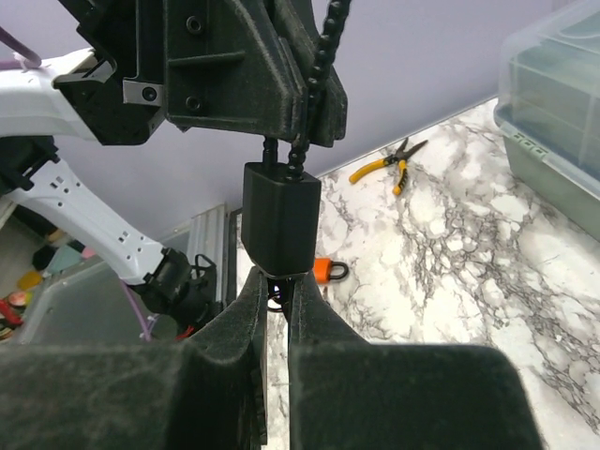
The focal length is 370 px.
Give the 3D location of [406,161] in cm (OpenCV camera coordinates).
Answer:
(19.3, -12.3, 68.6)

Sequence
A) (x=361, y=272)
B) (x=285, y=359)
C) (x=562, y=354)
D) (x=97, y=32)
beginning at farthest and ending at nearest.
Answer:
1. (x=361, y=272)
2. (x=285, y=359)
3. (x=562, y=354)
4. (x=97, y=32)

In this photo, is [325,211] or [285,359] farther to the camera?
[325,211]

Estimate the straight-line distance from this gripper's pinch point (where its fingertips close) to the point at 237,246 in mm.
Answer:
603

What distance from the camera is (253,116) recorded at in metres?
0.115

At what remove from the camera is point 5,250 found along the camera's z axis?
2.503m

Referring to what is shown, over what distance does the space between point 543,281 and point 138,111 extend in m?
0.466

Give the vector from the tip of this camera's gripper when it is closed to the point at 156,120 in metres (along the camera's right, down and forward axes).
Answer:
(-0.102, -0.099, 0.120)

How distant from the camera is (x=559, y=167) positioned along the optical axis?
1.312 ft

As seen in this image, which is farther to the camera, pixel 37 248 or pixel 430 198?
pixel 37 248

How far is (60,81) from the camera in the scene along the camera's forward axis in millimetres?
265

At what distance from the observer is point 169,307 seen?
58.1cm

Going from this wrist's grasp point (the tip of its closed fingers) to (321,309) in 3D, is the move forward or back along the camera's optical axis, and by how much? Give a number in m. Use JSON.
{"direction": "back", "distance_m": 0.051}

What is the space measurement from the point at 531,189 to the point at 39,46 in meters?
0.793

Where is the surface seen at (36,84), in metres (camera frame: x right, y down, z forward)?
(-0.208, -0.111, 0.283)

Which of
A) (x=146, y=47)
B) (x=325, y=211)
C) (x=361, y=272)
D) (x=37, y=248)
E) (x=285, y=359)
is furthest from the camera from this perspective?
(x=37, y=248)

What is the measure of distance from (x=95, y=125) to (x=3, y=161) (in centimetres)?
21.0

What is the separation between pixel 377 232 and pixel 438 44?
1.243ft

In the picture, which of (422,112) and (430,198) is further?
(422,112)

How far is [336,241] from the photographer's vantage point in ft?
2.059

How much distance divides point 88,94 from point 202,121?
0.172 metres

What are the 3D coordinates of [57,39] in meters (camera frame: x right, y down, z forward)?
(-0.393, -0.301, 0.582)

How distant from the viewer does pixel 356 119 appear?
0.756 m

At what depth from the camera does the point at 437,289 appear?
0.488 m

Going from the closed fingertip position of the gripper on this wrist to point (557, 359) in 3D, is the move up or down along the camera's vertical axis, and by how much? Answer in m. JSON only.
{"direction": "down", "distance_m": 0.118}

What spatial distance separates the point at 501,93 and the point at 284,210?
0.480m

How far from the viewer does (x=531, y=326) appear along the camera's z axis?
1.341 ft
